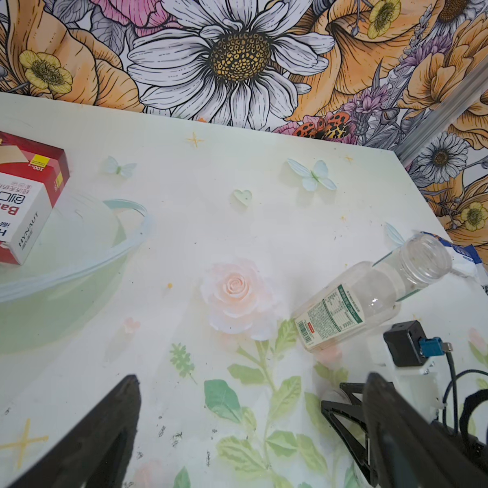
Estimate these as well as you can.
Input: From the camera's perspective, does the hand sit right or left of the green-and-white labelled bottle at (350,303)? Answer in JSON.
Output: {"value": "left"}
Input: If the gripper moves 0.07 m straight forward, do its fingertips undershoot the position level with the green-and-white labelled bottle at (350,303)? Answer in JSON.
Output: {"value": true}
